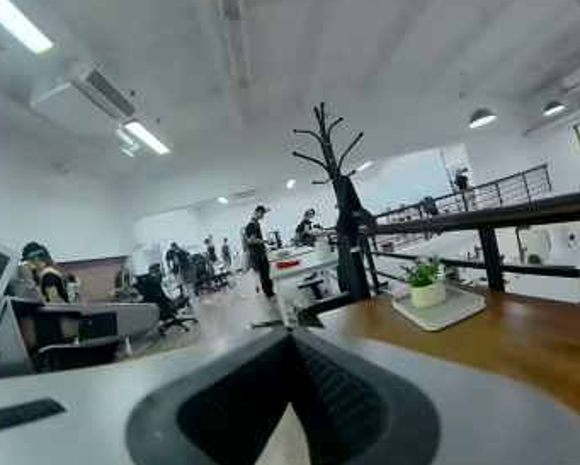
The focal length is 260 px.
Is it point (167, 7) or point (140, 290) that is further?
point (140, 290)

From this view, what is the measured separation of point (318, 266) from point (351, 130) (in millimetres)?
3065

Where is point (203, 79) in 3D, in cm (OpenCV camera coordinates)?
(-120.9, -209.7, 307.1)

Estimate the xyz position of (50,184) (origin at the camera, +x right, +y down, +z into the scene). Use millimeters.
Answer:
(-3592, -621, 2963)

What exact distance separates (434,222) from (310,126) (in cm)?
398.5

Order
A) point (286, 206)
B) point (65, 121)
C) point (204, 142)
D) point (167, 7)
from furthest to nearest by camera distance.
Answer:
point (286, 206)
point (204, 142)
point (65, 121)
point (167, 7)

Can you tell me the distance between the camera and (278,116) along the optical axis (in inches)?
180.83

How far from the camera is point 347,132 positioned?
453.3cm

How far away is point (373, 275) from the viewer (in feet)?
7.52

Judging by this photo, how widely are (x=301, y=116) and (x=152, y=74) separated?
2.79 metres

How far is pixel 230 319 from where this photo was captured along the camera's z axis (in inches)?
155.28

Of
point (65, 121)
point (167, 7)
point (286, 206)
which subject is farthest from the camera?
point (286, 206)

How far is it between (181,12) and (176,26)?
0.597 feet

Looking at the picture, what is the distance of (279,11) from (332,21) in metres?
0.77

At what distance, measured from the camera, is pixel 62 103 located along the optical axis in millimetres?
1805

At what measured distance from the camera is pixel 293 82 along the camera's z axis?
12.498 ft

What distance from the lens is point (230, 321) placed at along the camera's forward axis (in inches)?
151.60

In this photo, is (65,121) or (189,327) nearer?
(65,121)

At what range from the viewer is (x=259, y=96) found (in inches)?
154.16

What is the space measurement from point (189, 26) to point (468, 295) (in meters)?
3.21

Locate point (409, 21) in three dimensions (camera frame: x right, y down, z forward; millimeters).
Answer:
(1716, -2948, 2743)

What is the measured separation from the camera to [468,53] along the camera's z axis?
3323mm

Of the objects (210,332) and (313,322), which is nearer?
(313,322)
